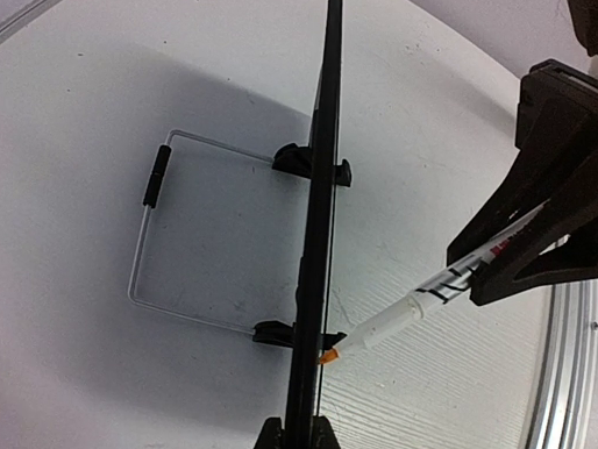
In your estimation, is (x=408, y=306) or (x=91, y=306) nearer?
(x=408, y=306)

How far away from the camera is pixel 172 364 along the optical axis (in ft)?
0.863

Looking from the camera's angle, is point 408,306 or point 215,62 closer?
point 408,306

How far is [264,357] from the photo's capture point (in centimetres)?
28.6

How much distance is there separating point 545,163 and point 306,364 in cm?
10.9

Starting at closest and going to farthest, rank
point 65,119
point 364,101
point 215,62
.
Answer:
point 65,119, point 215,62, point 364,101

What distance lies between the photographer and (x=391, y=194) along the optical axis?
1.283 ft

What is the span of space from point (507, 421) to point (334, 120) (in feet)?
1.204

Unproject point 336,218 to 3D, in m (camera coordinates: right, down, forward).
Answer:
(0.034, -0.006, 0.359)

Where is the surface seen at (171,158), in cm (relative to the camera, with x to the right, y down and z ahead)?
(-11.2, -5.8, 33.2)

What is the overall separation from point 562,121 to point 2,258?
0.360 metres

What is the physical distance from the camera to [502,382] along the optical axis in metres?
0.340

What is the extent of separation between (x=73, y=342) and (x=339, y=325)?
0.680ft

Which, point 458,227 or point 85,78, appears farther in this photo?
point 458,227

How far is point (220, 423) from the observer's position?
255mm

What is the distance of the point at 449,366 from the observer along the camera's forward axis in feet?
1.082

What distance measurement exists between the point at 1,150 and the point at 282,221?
26.6 centimetres

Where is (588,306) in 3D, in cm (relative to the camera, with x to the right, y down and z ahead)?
(37.2, 10.4, 40.8)

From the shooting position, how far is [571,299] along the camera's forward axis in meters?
0.407

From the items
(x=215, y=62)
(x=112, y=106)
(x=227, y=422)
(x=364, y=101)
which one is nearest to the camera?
(x=227, y=422)

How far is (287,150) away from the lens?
1.182 feet

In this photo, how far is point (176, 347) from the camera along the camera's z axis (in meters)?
0.269

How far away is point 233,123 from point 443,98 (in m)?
0.300
